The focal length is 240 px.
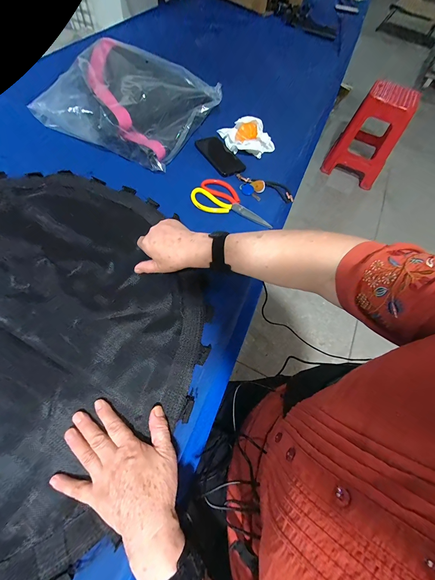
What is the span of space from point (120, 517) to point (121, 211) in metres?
0.534

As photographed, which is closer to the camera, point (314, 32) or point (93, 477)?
point (93, 477)

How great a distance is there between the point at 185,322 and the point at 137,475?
0.224 m

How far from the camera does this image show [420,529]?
0.506 feet

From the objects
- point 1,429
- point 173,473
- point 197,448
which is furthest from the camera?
point 197,448

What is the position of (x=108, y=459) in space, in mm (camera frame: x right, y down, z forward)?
(-144, 225, 319)

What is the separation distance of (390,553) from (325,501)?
0.046m

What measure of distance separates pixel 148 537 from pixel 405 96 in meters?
2.360

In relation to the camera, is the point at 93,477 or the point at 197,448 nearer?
the point at 93,477

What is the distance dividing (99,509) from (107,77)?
93.7 centimetres

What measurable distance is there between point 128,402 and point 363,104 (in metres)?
2.309

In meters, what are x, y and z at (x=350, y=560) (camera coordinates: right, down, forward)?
(0.092, 0.187, 0.166)

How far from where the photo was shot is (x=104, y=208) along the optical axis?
21.85 inches

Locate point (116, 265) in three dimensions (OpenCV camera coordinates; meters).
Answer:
(-0.208, -0.051, 0.496)

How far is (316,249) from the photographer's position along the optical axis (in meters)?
0.318

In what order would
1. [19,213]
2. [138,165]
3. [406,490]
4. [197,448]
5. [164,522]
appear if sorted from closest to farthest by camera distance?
1. [406,490]
2. [164,522]
3. [197,448]
4. [19,213]
5. [138,165]

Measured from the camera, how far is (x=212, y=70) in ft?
4.138

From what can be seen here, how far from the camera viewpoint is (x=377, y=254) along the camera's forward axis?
0.915 feet

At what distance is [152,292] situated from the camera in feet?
1.522

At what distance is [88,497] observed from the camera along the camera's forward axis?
1.004ft

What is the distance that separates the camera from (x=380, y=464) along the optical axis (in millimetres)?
186

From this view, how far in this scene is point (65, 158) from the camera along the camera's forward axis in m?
0.618

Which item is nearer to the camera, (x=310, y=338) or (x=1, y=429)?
(x=1, y=429)
